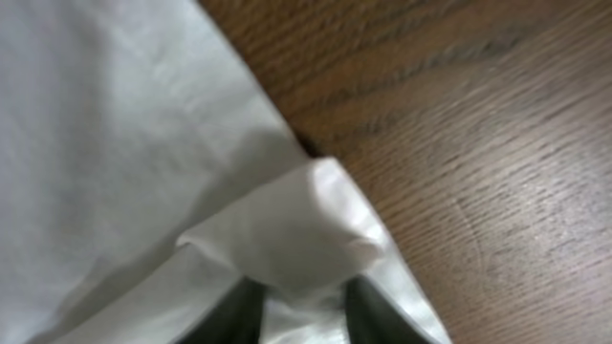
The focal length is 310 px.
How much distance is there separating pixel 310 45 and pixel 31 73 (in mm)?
75

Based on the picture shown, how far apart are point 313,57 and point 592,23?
6.6 cm

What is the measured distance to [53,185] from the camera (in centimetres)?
9.1

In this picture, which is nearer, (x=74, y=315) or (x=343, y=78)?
(x=343, y=78)

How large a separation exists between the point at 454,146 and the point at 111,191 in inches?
3.88

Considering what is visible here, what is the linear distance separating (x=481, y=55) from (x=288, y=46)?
0.158 ft

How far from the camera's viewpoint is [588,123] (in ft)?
0.262

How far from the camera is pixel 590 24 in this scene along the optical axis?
7.3cm

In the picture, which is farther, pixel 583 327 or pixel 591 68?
pixel 583 327

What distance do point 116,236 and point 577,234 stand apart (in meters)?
0.138

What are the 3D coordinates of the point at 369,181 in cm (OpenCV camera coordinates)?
(1.9, 0.3, 8.8)

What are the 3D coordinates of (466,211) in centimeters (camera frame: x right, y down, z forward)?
(4.7, 1.2, 8.9)

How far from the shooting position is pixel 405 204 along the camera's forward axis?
9.0cm

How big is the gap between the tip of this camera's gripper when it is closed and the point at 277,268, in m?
0.011

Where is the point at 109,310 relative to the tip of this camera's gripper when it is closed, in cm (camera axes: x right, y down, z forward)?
(-6.4, 1.1, 0.7)

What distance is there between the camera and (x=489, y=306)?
99 mm

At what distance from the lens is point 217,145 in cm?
8.5

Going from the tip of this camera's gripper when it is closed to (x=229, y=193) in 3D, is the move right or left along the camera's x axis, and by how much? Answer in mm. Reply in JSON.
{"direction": "left", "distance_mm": 21}

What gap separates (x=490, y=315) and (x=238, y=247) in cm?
8.4

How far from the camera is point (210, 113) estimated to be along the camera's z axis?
82 mm

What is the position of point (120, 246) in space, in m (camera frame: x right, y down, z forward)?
(-0.057, 0.023, 0.095)

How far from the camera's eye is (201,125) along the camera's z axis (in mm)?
83

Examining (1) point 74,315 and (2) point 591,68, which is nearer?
(2) point 591,68

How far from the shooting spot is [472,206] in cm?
8.9
